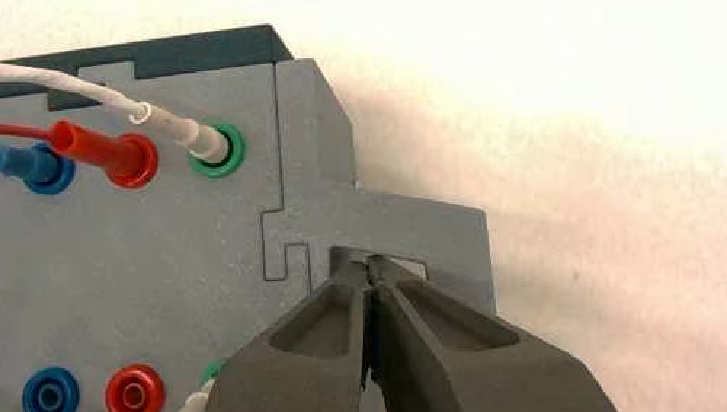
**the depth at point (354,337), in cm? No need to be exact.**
10 centimetres from the camera.

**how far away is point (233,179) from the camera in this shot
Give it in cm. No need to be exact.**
Depth: 16 centimetres.

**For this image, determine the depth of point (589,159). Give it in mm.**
225 millimetres, roughly.

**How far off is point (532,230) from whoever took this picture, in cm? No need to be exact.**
It's 23 centimetres away.

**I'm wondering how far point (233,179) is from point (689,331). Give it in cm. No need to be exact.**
That's roughly 16 centimetres.

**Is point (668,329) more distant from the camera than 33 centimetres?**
nope

